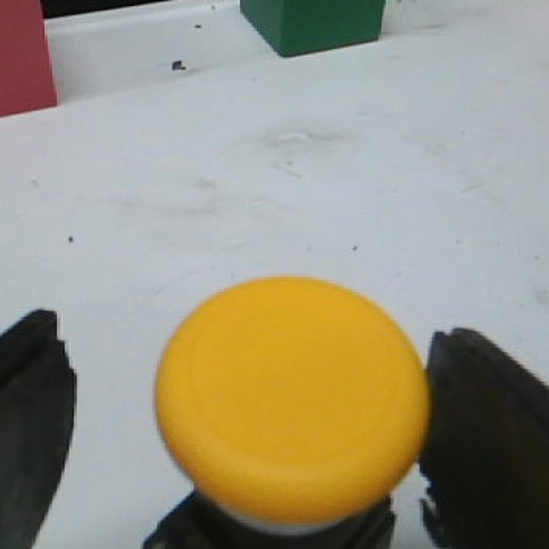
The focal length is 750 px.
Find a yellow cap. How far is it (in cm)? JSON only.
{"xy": [294, 391], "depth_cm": 9.9}
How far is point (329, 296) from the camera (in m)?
0.11
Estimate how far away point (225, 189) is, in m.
0.25
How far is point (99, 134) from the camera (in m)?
0.27
